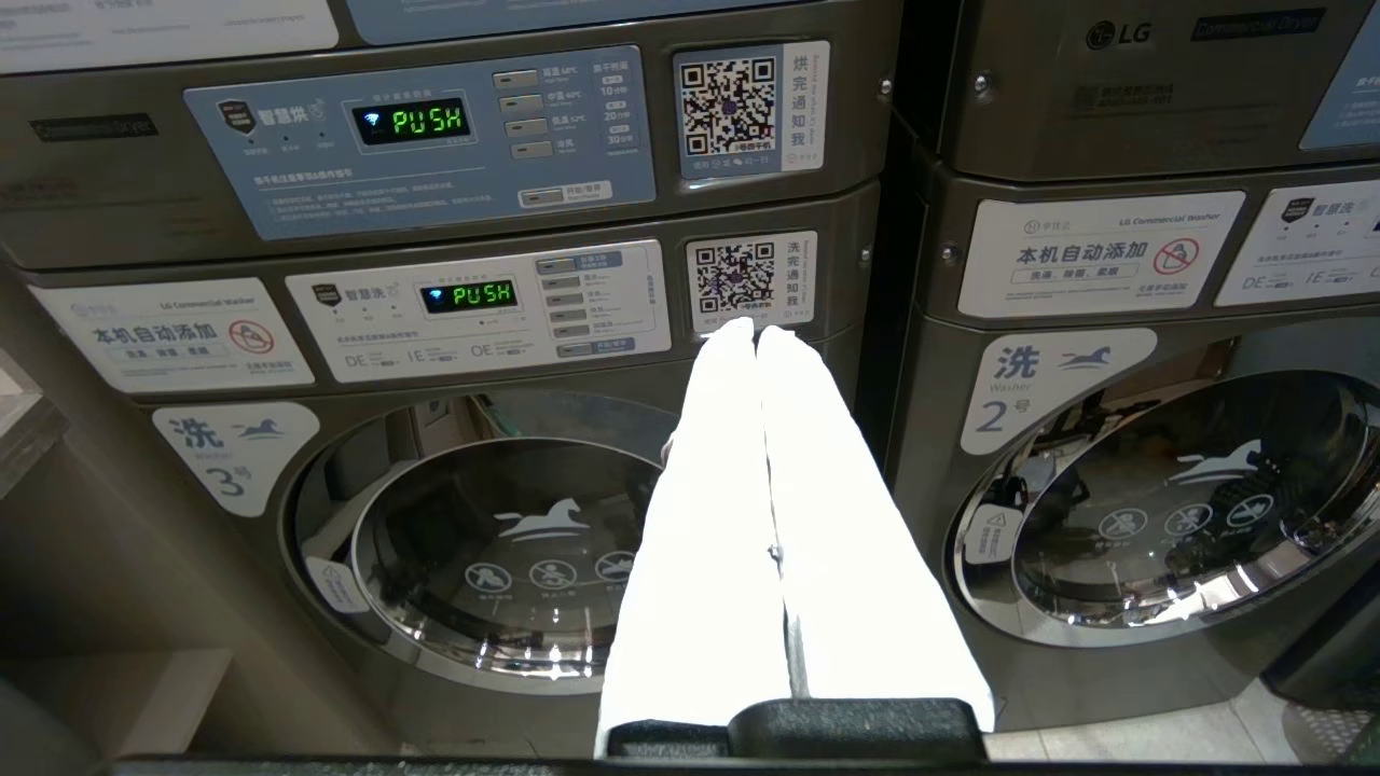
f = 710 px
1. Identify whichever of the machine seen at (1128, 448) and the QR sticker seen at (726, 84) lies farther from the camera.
the machine
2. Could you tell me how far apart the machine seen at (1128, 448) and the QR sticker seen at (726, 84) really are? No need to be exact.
58 cm
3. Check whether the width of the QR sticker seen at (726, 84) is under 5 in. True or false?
true
